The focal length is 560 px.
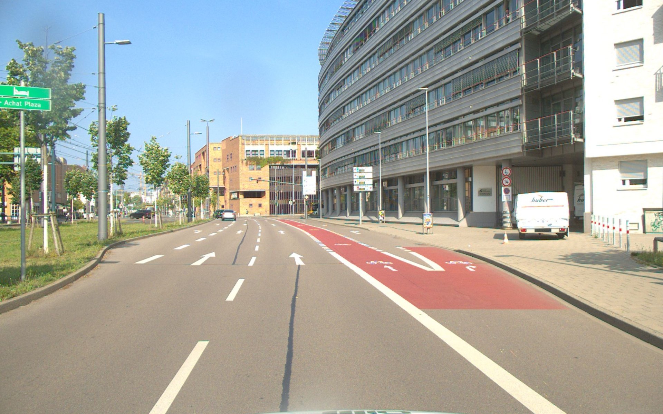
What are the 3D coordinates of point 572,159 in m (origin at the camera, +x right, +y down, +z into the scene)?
(15.85, -2.83, 37.50)

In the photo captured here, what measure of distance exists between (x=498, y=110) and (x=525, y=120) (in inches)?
129

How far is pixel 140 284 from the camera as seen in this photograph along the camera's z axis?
1143 centimetres

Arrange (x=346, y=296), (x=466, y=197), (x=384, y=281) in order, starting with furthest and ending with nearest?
1. (x=466, y=197)
2. (x=384, y=281)
3. (x=346, y=296)

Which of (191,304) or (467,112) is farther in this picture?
(467,112)

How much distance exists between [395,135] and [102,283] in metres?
43.0

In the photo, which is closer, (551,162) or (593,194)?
(593,194)

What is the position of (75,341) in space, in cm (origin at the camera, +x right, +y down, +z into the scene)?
(-304, 152, 648)

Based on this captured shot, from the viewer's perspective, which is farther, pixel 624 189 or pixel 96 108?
pixel 624 189

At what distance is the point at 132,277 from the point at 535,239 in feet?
59.8

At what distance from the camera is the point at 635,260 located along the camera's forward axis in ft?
48.0

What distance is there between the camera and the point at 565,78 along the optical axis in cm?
2961

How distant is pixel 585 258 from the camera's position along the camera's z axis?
50.7 ft

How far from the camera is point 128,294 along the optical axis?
9925 mm

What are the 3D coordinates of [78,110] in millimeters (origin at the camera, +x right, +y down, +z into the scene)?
(-7488, -2569, 16177)

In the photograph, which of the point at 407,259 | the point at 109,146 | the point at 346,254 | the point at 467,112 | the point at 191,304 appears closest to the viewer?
the point at 191,304

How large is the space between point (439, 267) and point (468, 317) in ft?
24.1

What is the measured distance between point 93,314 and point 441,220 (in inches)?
1507

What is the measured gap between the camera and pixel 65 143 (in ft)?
52.7

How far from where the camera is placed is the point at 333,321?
7.69 m

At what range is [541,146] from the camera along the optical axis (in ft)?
113

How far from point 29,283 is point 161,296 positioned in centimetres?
219

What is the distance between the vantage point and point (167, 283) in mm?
11443
